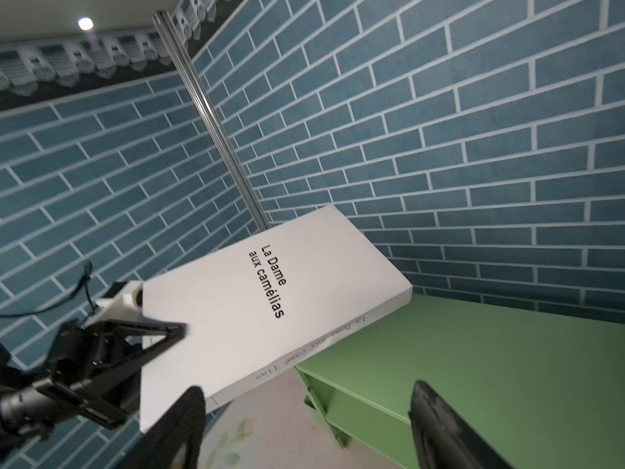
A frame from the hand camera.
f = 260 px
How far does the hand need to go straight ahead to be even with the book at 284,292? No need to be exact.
7 in
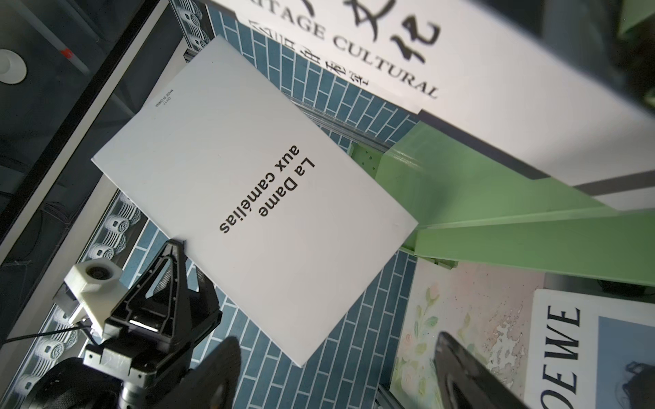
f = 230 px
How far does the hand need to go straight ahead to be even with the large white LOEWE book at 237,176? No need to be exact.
6 in
